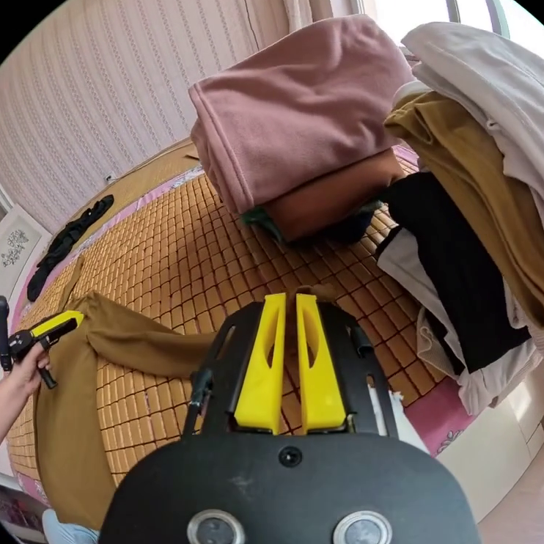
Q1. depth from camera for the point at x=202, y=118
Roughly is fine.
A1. Around 22 cm

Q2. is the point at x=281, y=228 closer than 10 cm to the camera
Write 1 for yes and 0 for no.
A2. 0

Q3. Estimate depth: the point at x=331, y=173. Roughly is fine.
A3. Around 25 cm

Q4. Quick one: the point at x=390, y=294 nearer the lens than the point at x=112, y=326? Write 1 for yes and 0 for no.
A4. 1

